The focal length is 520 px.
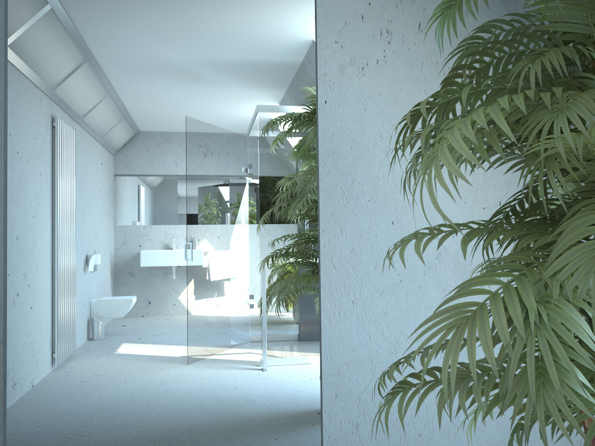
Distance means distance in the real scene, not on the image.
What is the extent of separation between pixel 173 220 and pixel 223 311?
0.38 metres

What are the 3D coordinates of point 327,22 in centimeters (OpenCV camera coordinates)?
(11, -77, 197)

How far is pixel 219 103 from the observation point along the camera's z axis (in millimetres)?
1904

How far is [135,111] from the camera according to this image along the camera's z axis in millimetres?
1851

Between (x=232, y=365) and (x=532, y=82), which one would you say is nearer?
(x=532, y=82)

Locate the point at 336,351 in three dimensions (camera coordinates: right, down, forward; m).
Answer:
(0.15, 0.48, 1.94)

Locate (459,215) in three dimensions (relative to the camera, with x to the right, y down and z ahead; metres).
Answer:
(0.64, -0.03, 2.04)

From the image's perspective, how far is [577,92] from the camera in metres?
0.84

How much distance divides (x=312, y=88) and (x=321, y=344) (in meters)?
0.97

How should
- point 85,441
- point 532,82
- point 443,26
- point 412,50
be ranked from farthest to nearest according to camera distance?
point 412,50
point 85,441
point 443,26
point 532,82

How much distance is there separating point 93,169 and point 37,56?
434 millimetres

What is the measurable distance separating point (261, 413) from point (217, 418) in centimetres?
16

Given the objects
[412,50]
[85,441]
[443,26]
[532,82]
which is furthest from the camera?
[412,50]

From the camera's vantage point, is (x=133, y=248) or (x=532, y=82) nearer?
(x=532, y=82)

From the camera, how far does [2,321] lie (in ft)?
5.71

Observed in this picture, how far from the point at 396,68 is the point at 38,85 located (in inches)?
51.7

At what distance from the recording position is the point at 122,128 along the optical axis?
1.84m

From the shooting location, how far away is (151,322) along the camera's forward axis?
1838mm

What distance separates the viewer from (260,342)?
6.24ft

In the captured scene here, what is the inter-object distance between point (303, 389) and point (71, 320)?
34.1 inches

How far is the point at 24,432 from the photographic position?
175 centimetres

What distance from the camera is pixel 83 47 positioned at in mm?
1828

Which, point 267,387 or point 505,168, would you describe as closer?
point 267,387
